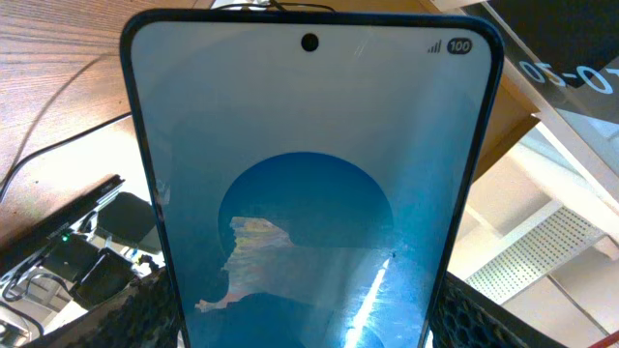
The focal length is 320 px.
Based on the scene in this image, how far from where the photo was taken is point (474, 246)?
292.0 centimetres

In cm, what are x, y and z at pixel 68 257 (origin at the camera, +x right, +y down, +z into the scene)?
(-38.5, 13.2, 49.4)

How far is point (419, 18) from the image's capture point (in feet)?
0.198

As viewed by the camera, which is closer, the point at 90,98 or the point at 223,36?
the point at 223,36

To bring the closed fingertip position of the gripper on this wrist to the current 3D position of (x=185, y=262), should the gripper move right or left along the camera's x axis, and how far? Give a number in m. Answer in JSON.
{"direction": "left", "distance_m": 0.033}

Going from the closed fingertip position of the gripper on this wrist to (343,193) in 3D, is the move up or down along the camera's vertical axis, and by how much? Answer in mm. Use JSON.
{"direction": "up", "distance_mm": 29}

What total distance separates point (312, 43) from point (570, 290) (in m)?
3.126

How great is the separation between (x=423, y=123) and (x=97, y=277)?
1.983 ft

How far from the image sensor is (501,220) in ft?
9.049

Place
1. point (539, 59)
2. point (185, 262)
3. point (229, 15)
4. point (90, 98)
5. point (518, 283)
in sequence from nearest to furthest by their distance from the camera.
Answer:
1. point (229, 15)
2. point (185, 262)
3. point (90, 98)
4. point (539, 59)
5. point (518, 283)

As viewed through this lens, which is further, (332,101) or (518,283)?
(518,283)

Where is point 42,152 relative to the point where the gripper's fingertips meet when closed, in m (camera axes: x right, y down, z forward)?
(-0.294, -0.058, 0.246)

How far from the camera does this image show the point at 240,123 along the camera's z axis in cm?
6.9

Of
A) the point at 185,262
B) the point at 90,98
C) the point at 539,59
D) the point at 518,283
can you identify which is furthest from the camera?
the point at 518,283

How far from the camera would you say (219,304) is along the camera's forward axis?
90 millimetres

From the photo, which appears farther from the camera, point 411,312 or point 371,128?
point 411,312

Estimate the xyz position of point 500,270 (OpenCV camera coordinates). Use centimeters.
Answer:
(170.2, 85.5, 278.4)

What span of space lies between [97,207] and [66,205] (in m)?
0.071

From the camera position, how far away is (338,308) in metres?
0.091

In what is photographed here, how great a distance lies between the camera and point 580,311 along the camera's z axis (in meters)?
2.224

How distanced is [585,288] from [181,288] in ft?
10.093

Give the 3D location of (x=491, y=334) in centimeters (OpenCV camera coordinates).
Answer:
(3.9, 3.4, 6.6)

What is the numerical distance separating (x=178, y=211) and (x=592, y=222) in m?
3.074

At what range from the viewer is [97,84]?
1.132 feet

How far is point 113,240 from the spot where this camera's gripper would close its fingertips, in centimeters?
64.2

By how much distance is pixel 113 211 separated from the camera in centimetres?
63.1

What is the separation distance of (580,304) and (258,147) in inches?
121.64
